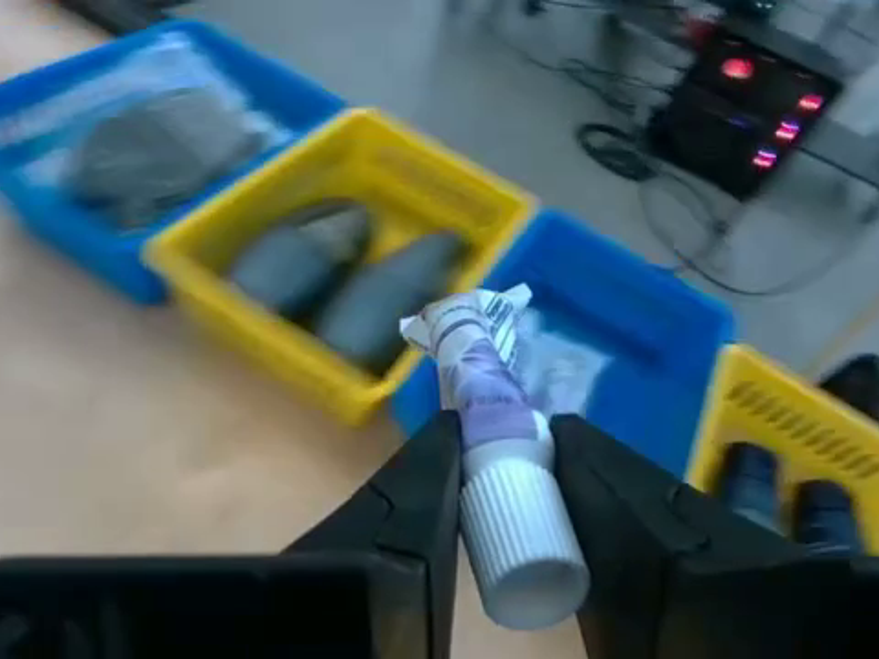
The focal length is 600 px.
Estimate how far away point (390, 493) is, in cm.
7.3
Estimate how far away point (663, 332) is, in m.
0.301
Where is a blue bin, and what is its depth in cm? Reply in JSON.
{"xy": [612, 301], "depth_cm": 30.7}
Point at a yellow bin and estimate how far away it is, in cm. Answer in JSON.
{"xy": [363, 158], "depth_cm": 32.9}
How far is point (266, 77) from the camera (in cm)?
32.9
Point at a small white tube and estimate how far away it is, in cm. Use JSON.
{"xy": [531, 570], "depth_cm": 7.5}
